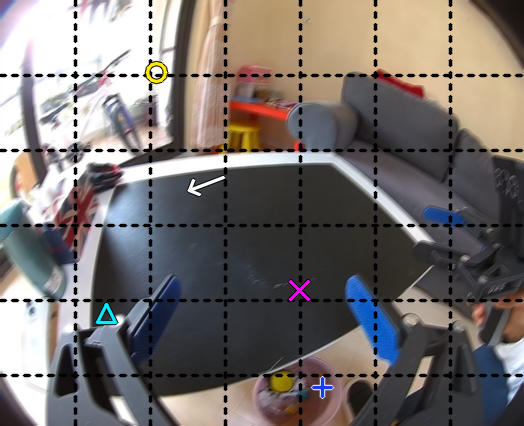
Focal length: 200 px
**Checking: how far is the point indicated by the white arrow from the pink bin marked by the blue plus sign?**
about 24.1 inches

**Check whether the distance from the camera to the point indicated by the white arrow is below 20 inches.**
yes

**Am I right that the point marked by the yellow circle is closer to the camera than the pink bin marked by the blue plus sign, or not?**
no

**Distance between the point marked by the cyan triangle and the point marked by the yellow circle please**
about 71.7 inches

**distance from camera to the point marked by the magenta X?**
about 10.5 inches

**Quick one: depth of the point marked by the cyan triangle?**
about 7.3 inches

